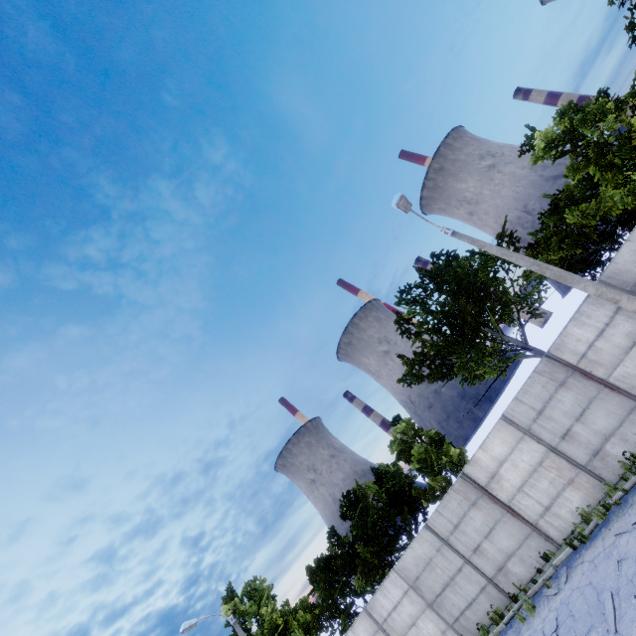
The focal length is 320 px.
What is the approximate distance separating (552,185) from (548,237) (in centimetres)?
7263

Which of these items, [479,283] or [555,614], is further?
[479,283]

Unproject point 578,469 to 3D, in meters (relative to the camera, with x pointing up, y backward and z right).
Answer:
(-5.29, -11.09, 9.10)

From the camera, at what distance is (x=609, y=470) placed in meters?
10.7

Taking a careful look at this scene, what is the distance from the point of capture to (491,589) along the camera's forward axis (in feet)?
40.8

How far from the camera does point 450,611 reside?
1317 cm

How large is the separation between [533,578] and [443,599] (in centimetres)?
378

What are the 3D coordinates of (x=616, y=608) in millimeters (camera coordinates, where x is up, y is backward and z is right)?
(-6873, -7520, 7061)

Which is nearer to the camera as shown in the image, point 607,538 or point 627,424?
point 607,538

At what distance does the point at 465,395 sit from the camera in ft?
252

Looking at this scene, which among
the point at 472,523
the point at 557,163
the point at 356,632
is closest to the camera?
the point at 472,523

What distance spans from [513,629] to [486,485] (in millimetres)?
4391

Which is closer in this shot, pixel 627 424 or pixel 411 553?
pixel 627 424

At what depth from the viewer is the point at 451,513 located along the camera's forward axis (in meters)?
13.1

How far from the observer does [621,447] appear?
10.5 m

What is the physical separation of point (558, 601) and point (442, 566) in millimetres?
4644

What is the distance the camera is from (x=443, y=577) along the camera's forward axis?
1330 centimetres

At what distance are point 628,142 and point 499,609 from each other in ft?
58.0

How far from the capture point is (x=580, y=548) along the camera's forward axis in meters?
10.2

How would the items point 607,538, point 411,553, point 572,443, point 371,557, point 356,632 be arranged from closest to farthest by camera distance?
point 607,538 < point 572,443 < point 411,553 < point 356,632 < point 371,557

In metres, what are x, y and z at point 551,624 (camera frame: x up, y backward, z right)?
(-8.89, -9.22, 6.76)

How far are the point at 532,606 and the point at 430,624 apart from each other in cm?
531

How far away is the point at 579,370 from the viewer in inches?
436
